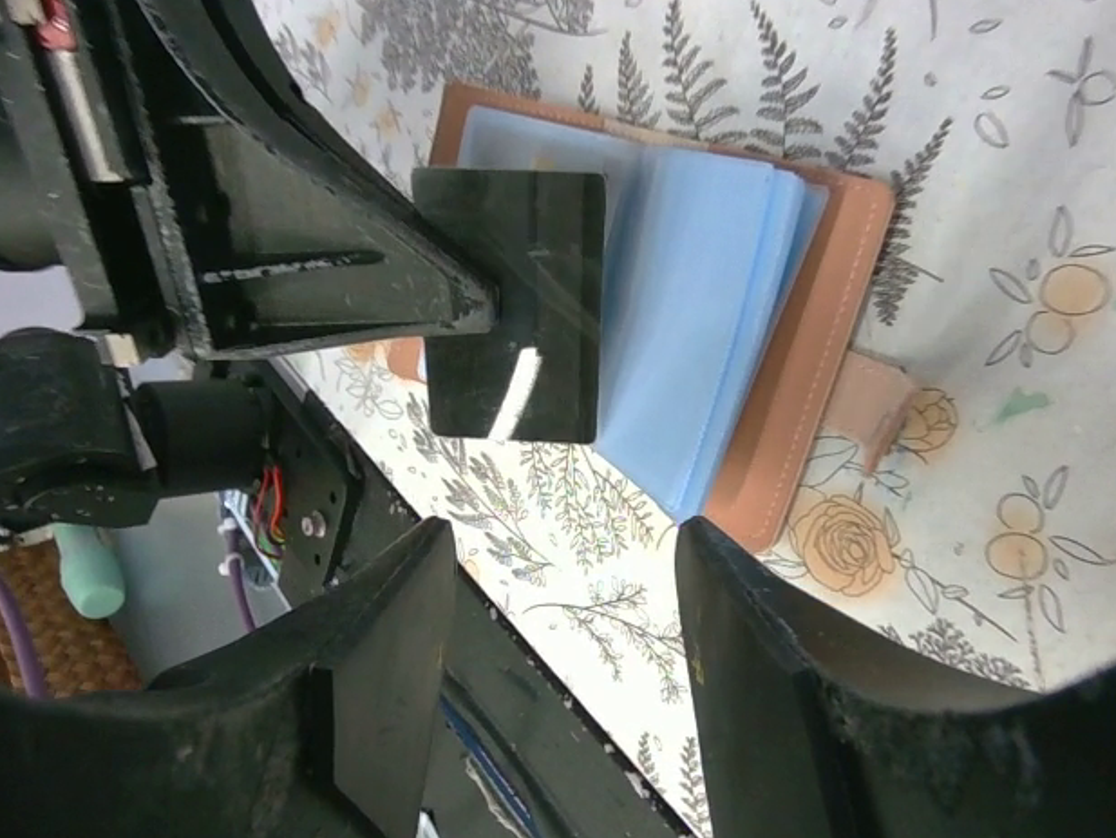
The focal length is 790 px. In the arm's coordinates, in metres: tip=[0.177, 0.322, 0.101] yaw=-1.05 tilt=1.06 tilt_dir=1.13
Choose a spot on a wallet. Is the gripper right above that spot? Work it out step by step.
Wallet: at (787, 406)
Going straight down, the gripper lands at: (815, 482)
Error right in the picture ≈ -0.004 m
Error up in the picture ≈ 0.022 m
Picture right, in the arm's axes = (cos(yaw), sin(yaw)) = (cos(-1.05), sin(-1.05)) = (0.498, -0.867)
Picture up, in the arm's axes = (-sin(yaw), cos(yaw)) = (0.867, 0.498)
Move = error right · picture right + error up · picture up = -0.004 · (0.498, -0.867) + 0.022 · (0.867, 0.498) = (0.017, 0.014) m
Target = tip + move = (0.177, 0.322) + (0.017, 0.014) = (0.194, 0.336) m
Distance to move = √(0.017² + 0.014²) = 0.022 m
Lined up (within 0.02 m)? 0.022 ≥ 0.02, so no
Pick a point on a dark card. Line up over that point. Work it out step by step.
Dark card: at (510, 375)
Going straight down, the gripper lands at: (815, 482)
Error right in the picture ≈ -0.076 m
Error up in the picture ≈ 0.030 m
Picture right, in the arm's axes = (cos(yaw), sin(yaw)) = (cos(-1.05), sin(-1.05)) = (0.498, -0.867)
Picture up, in the arm's axes = (-sin(yaw), cos(yaw)) = (0.867, 0.498)
Move = error right · picture right + error up · picture up = -0.076 · (0.498, -0.867) + 0.030 · (0.867, 0.498) = (-0.012, 0.081) m
Target = tip + move = (0.177, 0.322) + (-0.012, 0.081) = (0.165, 0.403) m
Distance to move = √((-0.012)² + 0.081²) = 0.082 m
Lined up before moving (within 0.02 m)? 0.082 ≥ 0.02, so no
